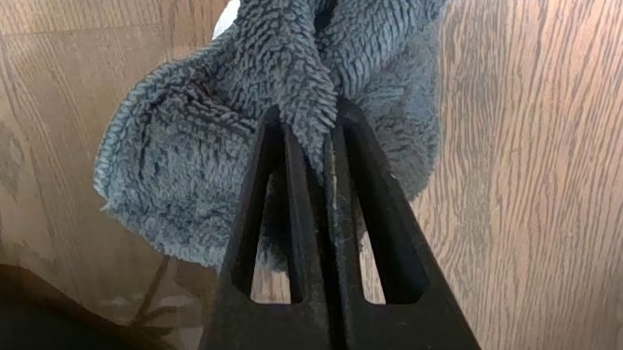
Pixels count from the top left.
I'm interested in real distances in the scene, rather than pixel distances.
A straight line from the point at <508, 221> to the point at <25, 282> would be 42.5 centimeters long.
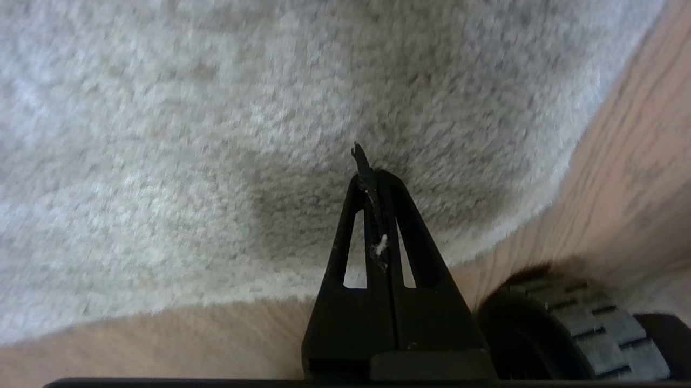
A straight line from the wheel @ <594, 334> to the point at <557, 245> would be 7.8 centimeters long.
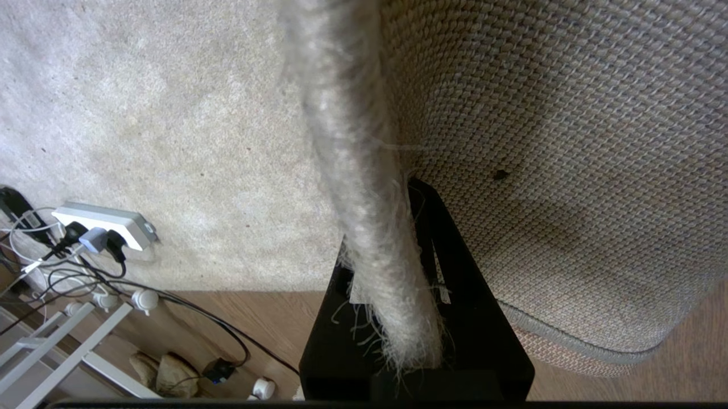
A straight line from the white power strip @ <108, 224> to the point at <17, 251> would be 58.6 centimeters long.
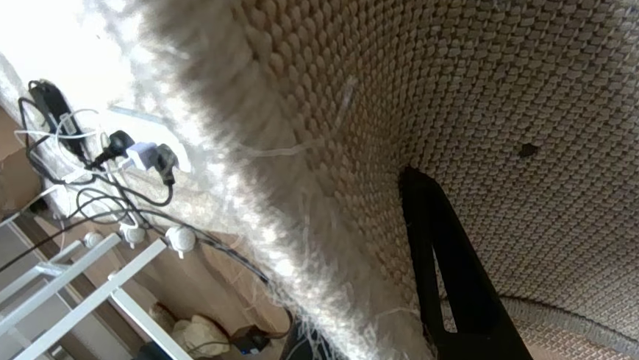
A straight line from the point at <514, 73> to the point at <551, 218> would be 6.1 centimeters long.
